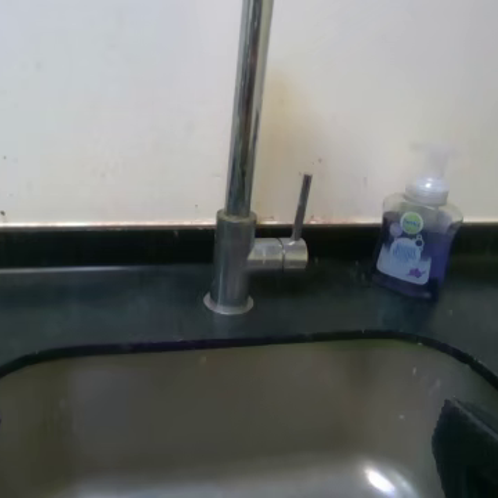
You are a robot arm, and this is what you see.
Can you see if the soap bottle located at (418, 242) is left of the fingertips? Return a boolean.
false
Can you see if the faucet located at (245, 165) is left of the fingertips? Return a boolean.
false
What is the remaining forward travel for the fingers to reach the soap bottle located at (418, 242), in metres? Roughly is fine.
0.36m
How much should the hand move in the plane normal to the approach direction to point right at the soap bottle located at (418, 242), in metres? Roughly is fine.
0.21m to the right, 0.14m down
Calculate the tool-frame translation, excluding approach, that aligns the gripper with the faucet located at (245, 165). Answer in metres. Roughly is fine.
0.02m to the right, 0.05m down
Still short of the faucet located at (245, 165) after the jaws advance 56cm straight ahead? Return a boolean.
false
